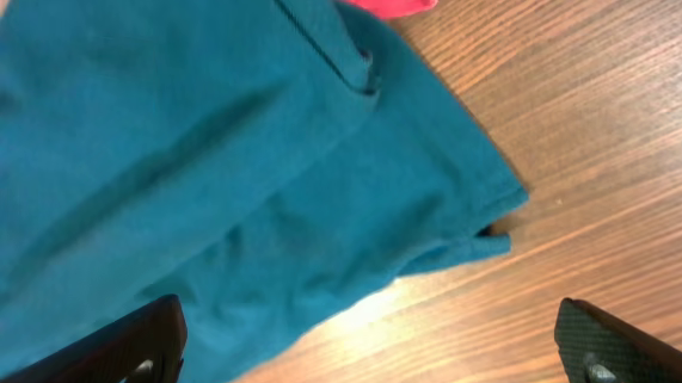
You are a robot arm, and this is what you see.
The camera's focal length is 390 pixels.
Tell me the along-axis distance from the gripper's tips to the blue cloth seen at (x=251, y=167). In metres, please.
around 0.124m

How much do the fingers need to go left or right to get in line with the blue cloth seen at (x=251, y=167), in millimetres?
71mm to the left

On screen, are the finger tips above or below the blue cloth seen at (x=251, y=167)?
below

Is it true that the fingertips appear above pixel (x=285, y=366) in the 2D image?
yes

